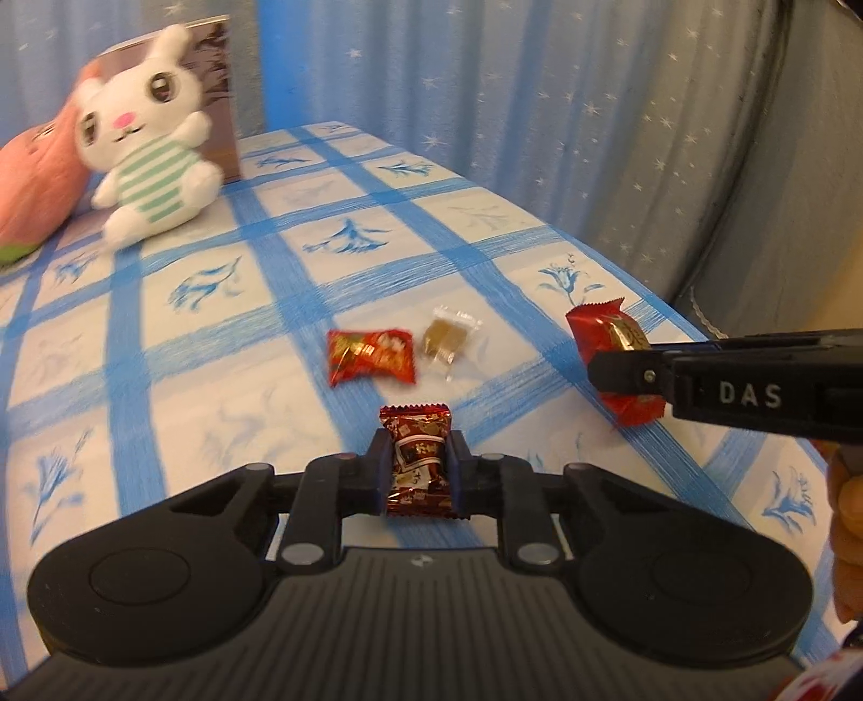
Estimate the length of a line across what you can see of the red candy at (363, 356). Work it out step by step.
Physical size ≈ 4.3 cm
Edge pixels: (328, 358), (413, 355)
Size in pixels = √((413 − 328)² + (358 − 355)²) = 85 px
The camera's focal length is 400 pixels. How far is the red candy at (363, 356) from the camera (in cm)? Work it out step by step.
Distance from the camera = focal length × physical size ÷ size in pixels = 400 × 4.3 ÷ 85 = 20.2 cm
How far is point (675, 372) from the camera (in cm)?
11.3
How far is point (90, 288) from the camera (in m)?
0.24
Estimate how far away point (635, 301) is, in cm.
27.1
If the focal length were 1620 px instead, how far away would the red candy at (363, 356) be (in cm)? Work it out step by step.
Distance from the camera = focal length × physical size ÷ size in pixels = 1620 × 4.3 ÷ 85 = 82.0 cm
